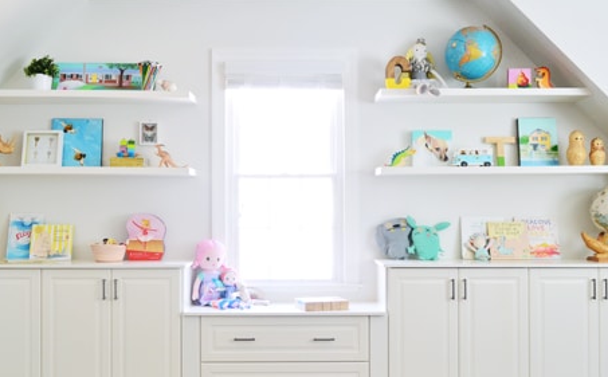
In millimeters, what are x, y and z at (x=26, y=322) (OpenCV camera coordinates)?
(-1545, 746, 3946)

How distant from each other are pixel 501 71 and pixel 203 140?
6.22ft

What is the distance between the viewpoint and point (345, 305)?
4031 mm

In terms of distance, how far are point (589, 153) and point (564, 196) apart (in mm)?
298

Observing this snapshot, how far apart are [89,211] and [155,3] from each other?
4.45 feet

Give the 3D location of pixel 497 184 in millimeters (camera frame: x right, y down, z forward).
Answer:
(1193, -24, 4487)

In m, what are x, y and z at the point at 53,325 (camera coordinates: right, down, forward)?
(-1.39, 0.76, 3.95)

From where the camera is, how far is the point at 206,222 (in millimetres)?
4434

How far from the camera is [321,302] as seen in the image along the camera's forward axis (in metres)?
4.01

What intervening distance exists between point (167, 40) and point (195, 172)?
0.86 metres

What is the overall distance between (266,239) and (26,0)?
6.34 feet

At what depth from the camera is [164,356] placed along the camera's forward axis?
396cm

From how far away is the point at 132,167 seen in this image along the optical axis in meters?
4.28

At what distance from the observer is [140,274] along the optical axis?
3.98m

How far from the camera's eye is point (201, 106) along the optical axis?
446 cm

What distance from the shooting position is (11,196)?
4391 mm

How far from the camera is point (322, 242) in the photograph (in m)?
4.49

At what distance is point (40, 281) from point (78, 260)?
1.35 feet
